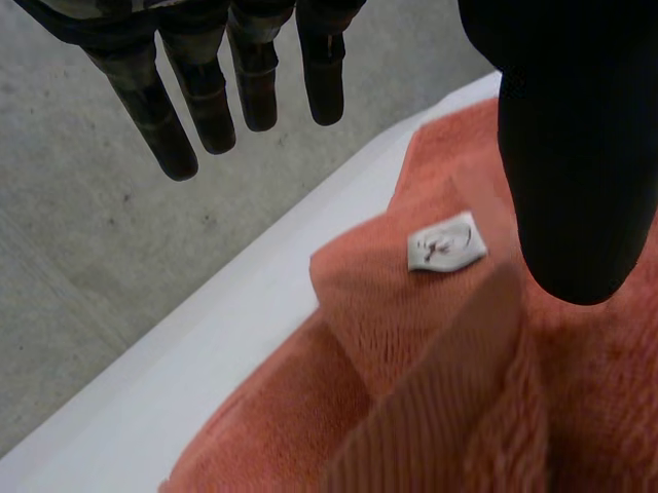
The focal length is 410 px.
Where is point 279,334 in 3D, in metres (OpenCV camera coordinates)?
(-0.036, 0.060, 0.287)

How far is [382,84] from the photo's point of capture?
905 millimetres

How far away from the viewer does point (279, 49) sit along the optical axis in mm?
751

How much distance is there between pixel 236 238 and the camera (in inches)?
26.28

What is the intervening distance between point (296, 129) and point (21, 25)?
0.418m

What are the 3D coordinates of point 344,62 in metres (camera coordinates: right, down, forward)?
(0.031, -0.395, 0.845)

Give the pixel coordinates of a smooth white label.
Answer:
[445,242]

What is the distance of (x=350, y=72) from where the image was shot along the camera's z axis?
850mm

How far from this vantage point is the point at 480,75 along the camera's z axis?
1.144 meters

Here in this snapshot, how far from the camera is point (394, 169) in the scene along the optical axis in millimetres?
499

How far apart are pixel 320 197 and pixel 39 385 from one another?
457mm

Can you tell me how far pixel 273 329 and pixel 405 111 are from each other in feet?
2.547

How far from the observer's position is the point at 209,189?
0.648 m

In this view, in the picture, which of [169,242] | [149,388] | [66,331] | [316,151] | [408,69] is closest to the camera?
[149,388]

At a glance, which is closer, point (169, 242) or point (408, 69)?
point (169, 242)

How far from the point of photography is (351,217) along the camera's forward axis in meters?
0.436

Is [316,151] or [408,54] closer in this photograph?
[316,151]

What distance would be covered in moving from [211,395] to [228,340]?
7.3 cm
